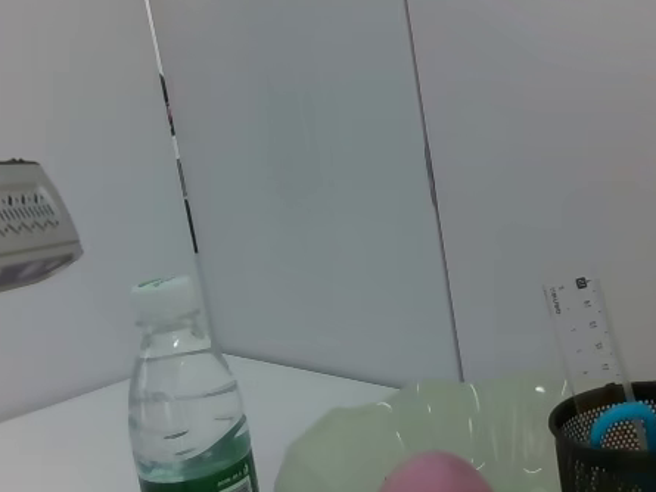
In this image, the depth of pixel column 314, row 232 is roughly 85.4 cm.
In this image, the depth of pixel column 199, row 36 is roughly 92.7 cm.
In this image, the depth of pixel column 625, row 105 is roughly 55.4 cm.
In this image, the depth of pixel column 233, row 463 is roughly 46.0 cm.
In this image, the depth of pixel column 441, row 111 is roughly 68.1 cm.
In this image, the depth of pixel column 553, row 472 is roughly 56.8 cm.
